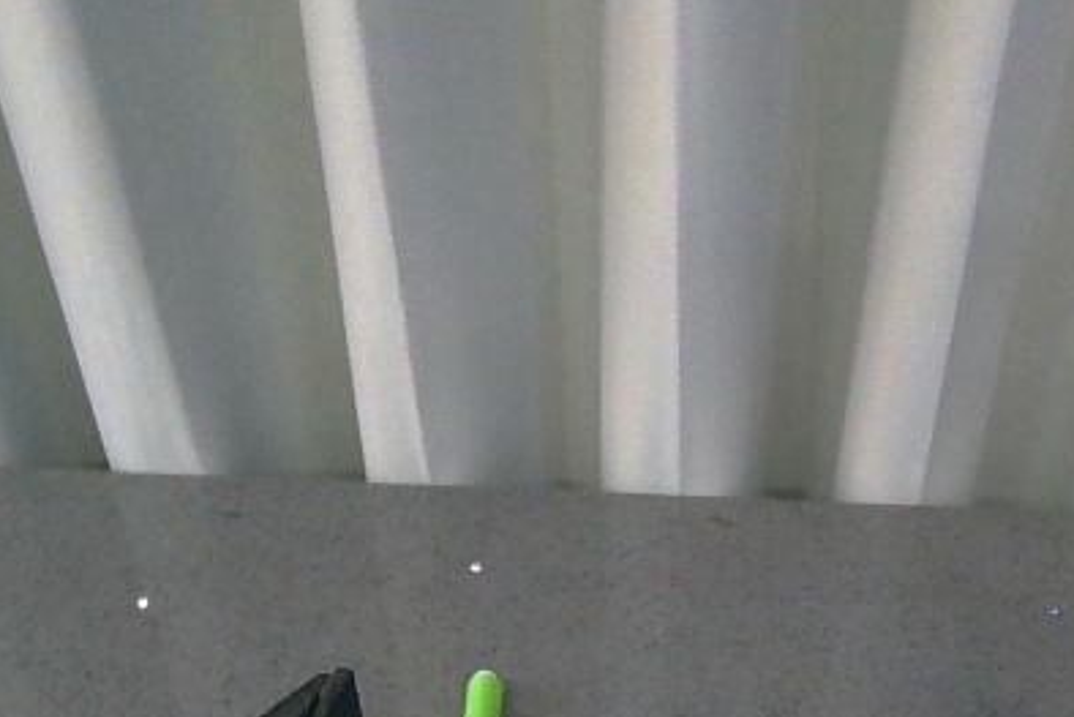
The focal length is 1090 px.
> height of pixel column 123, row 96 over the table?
22.7 centimetres
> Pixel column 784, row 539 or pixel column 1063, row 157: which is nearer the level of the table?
pixel column 784, row 539
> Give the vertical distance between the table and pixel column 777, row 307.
12.0 centimetres
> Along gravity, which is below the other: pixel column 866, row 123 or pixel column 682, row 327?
pixel column 682, row 327
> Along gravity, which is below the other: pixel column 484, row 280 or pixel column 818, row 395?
pixel column 818, row 395
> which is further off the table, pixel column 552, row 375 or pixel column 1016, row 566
pixel column 552, row 375
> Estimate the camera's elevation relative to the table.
34.7 centimetres
